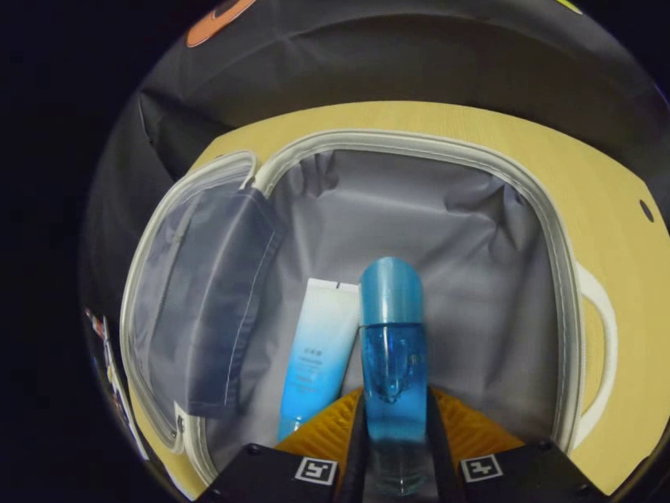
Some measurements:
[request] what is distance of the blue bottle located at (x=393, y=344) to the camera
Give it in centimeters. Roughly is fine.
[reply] About 11 centimeters.
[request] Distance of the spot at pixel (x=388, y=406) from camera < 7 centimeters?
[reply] No.
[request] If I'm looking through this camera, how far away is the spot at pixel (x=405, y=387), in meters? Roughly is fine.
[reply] About 0.11 meters.
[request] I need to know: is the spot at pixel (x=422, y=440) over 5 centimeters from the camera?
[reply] Yes.
